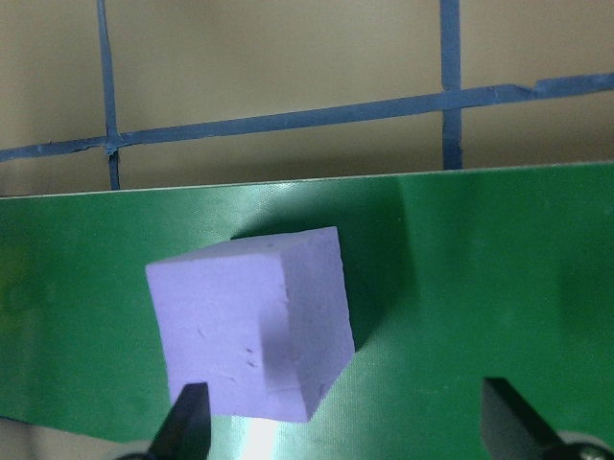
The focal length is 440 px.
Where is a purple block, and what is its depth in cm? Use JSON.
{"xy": [254, 330], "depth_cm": 16.1}
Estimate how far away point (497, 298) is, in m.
0.183
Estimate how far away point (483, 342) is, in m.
0.187
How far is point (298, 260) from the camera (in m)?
0.167
